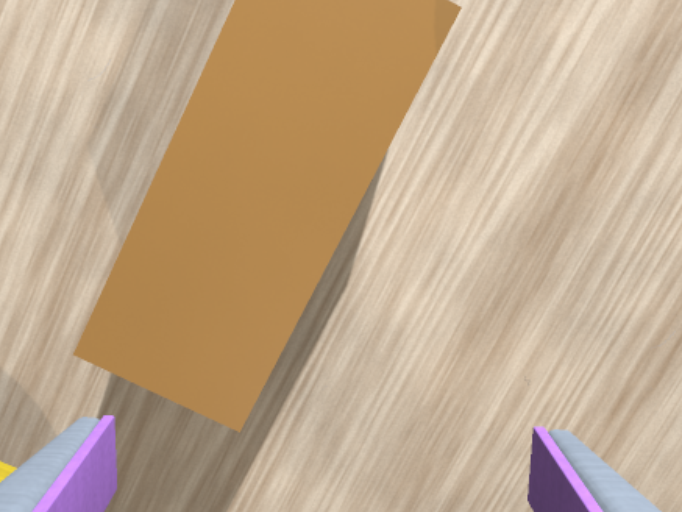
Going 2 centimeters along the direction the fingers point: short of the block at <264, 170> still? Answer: yes
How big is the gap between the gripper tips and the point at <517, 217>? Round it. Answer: 10 centimeters
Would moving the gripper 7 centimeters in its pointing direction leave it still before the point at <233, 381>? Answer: no
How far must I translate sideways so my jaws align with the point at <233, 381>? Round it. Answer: left: 2 centimeters
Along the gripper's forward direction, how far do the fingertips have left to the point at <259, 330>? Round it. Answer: 4 centimeters
